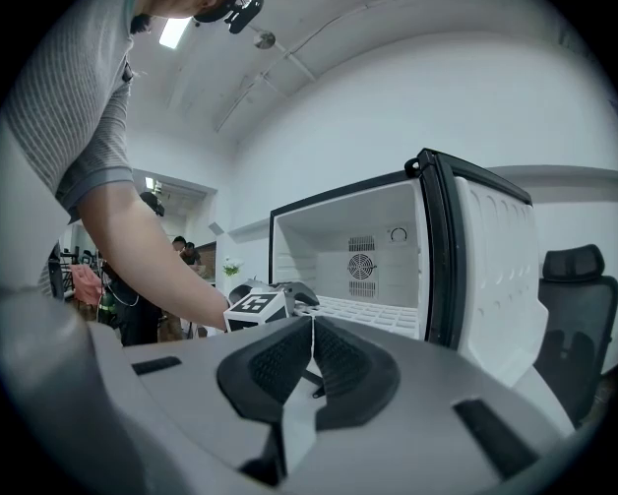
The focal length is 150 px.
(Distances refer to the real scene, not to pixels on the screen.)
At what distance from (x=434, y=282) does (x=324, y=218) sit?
12.57 inches

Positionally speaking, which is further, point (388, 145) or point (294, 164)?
point (294, 164)

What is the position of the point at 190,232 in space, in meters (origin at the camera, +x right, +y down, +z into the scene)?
(-3.650, -0.437, 3.850)

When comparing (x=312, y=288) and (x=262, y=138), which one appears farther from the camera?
(x=262, y=138)

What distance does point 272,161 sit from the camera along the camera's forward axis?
1.460m

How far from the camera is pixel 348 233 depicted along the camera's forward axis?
0.516 metres

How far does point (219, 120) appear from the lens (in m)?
1.855

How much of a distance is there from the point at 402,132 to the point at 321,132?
26.30 inches

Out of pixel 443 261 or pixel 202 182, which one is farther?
pixel 202 182

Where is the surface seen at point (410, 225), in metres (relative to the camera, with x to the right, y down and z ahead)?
(0.301, -0.063, 0.382)

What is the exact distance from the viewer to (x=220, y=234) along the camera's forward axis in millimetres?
2192

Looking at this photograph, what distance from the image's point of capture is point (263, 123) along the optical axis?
1764mm

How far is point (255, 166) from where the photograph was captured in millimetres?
1700

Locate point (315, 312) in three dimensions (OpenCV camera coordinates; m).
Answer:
(0.012, 0.130, 0.282)

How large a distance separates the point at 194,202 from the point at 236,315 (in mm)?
5335

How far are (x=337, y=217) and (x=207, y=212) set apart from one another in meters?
3.462

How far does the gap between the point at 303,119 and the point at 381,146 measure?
95.4cm

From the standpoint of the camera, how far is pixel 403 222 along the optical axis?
0.396 m

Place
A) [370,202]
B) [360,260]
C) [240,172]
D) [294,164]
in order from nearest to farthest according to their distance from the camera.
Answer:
[370,202]
[360,260]
[294,164]
[240,172]

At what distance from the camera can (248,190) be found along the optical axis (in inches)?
68.38

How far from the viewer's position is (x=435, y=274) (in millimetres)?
169

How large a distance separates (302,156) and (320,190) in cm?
42.3

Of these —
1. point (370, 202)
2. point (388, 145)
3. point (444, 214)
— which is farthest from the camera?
point (388, 145)
